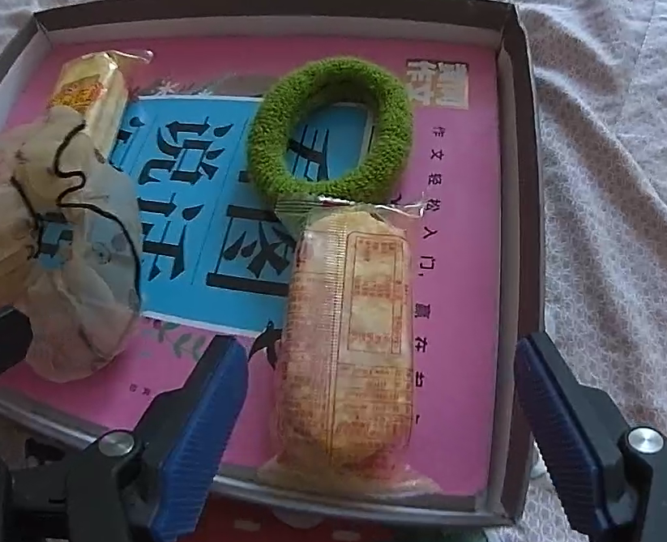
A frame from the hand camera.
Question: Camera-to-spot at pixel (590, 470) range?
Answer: 71 mm.

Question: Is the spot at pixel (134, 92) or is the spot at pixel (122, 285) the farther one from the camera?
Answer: The spot at pixel (134, 92).

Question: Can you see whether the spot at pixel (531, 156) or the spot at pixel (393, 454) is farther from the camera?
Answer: The spot at pixel (531, 156).

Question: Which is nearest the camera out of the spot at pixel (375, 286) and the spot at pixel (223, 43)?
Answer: The spot at pixel (375, 286).

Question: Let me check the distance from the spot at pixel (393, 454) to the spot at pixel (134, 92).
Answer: 217 mm.

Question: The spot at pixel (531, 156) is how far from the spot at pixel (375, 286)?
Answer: 76 mm.

